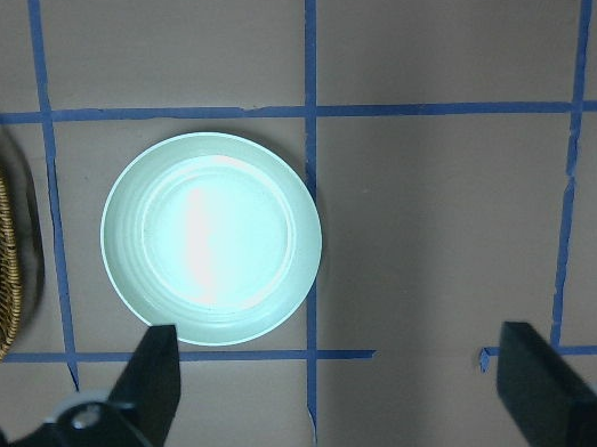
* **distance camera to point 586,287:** 20.2 inches
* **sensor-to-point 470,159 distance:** 19.0 inches
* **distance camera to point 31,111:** 18.5 inches
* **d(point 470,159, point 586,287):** 6.8 inches
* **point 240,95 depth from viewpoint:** 18.4 inches
